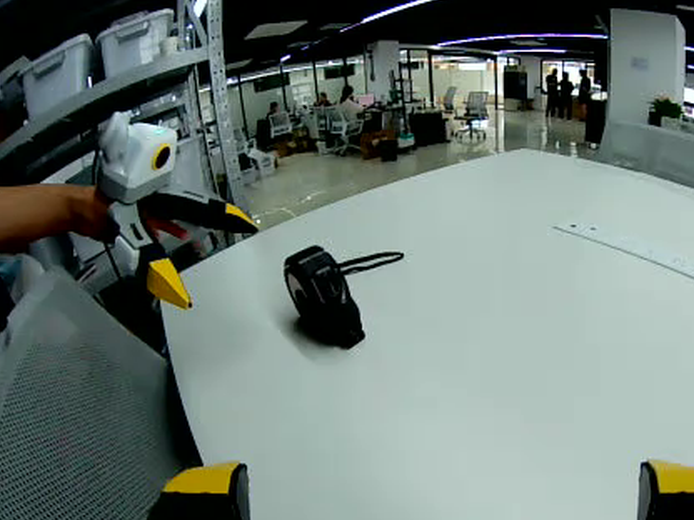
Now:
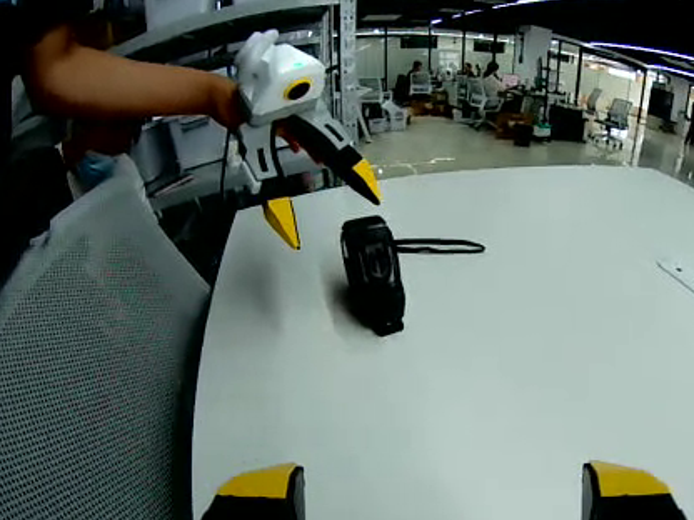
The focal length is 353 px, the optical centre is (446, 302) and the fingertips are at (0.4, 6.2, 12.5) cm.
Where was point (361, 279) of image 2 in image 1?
[317, 302]
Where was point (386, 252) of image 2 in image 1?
[334, 273]
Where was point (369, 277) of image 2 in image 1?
[325, 298]
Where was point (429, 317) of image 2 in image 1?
[383, 323]
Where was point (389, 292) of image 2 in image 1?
[343, 309]
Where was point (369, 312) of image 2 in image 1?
[329, 331]
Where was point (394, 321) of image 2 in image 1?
[357, 332]
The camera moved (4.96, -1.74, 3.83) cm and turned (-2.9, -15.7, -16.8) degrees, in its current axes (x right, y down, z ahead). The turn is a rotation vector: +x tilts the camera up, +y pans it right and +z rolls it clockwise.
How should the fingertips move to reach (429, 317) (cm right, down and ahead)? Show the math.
Same point in image 1: (383, 323)
Lens distortion: small
Without the rotation = (383, 323) rotated by (2.9, 15.7, 16.8) degrees = (478, 300)
Disparity in x = 478 - 429 = 49 px
Pixels from centre = 478 - 446 = 32 px
Depth = (focal length * move right - pixels from centre * move ahead) / disparity = (353 * 4.96 - 32 * 3.83) / 49 = (1750.88 - 122.56) / 49 = 1628.32 / 49 = 33.2 cm
Right of the camera = (x - centre x) * depth / focal length = (429 - 446) * 33.2 / 353 = -1.6 cm
Down from the camera = (y - centre y) * depth / focal length = (317 - 302) * 33.2 / 353 = 1.4 cm
From the fingertips = (right, down, depth) - fingertips = (-1.6, 1.4, 33.2) - (0.4, 6.2, 12.5) = (-2.0, -4.8, 20.7) cm
If I closed now, would that point be between the fingertips? no
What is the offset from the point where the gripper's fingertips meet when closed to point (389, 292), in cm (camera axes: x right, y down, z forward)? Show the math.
Same point in image 1: (343, 309)
Lens distortion: small
Without the rotation = (343, 309) rotated by (2.9, 15.7, 16.8) degrees = (446, 276)
Disparity in x = 446 - 389 = 57 px
Pixels from centre = 446 - 446 = 0 px
Depth = (focal length * move right - pixels from centre * move ahead) / disparity = (353 * 4.96 - 0 * 3.83) / 57 = (1750.88 - 0) / 57 = 1750.88 / 57 = 30.7 cm
Right of the camera = (x - centre x) * depth / focal length = (389 - 446) * 30.7 / 353 = -5.0 cm
Down from the camera = (y - centre y) * depth / focal length = (292 - 302) * 30.7 / 353 = -0.9 cm
From the fingertips = (right, down, depth) - fingertips = (-5.0, -0.9, 30.7) - (0.4, 6.2, 12.5) = (-5.4, -7.1, 18.2) cm
If I closed now, would that point be between the fingertips? no
